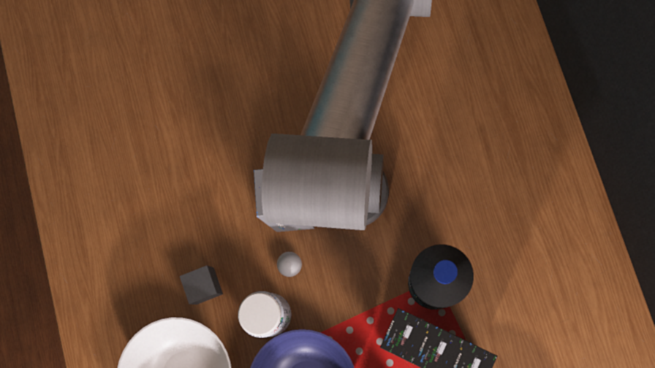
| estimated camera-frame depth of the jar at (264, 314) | 3.9 feet |
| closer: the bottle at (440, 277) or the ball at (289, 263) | The bottle |
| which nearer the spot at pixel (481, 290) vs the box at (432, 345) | The box at (432, 345) |
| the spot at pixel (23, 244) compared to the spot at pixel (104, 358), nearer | The spot at pixel (104, 358) |
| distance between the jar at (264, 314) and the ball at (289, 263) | 0.4 feet |
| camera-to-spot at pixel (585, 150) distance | 4.3 feet |
